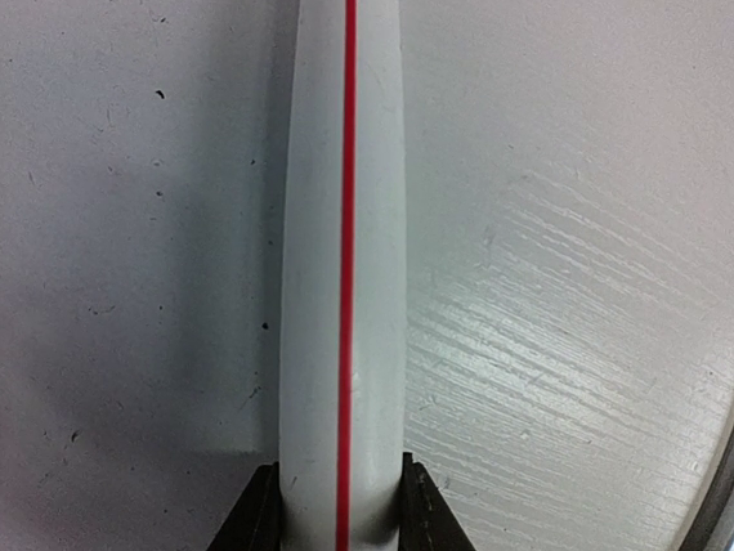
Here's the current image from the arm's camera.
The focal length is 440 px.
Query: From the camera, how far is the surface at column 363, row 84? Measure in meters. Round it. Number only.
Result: 0.10
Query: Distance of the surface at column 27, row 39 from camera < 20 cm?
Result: Yes.
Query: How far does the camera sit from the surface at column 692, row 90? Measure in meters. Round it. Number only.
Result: 0.11
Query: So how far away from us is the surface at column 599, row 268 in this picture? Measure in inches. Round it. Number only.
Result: 4
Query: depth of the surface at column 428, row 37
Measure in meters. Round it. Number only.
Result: 0.11
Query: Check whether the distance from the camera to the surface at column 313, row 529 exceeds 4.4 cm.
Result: Yes.
